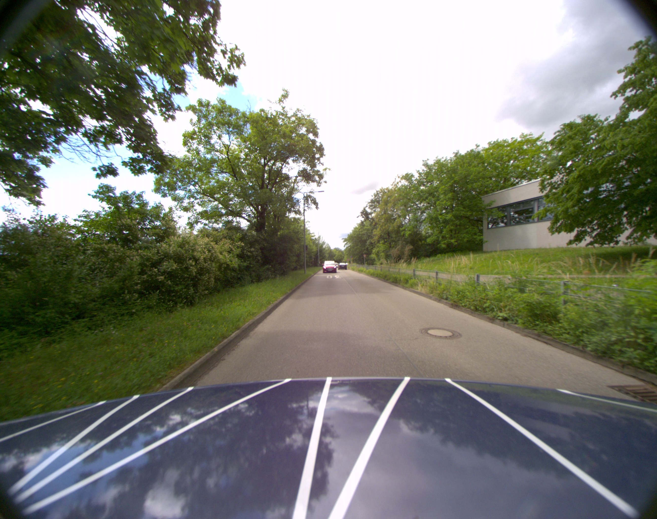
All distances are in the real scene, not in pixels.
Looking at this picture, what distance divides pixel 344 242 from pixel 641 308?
204ft

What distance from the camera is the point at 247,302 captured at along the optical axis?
26.0ft

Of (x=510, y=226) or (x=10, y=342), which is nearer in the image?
(x=10, y=342)

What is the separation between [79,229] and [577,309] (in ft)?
44.4

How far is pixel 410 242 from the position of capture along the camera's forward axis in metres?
40.2

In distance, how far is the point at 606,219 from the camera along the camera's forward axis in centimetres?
1275

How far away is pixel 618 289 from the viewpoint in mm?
8675

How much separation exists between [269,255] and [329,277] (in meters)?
8.18

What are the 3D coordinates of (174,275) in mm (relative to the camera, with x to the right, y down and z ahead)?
(-4291, 359, 6383)

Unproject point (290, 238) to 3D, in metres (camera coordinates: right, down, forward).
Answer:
(-2.95, -1.76, 17.11)

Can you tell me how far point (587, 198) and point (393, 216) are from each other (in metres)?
28.2

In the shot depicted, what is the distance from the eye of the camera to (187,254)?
681 centimetres

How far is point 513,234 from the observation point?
27689 millimetres

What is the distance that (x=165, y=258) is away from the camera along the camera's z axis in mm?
6411

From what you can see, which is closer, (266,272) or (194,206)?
(266,272)

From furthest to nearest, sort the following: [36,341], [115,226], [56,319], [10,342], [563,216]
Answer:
[563,216]
[115,226]
[56,319]
[36,341]
[10,342]

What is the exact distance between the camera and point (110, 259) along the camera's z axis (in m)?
5.68

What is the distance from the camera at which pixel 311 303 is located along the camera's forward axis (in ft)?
29.6

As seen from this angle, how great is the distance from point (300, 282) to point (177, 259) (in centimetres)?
917

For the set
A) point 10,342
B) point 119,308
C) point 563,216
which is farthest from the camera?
point 563,216

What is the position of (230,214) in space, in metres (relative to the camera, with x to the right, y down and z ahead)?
(-6.48, -3.07, 15.01)

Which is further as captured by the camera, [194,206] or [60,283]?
[194,206]

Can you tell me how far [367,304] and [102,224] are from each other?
9.24 meters
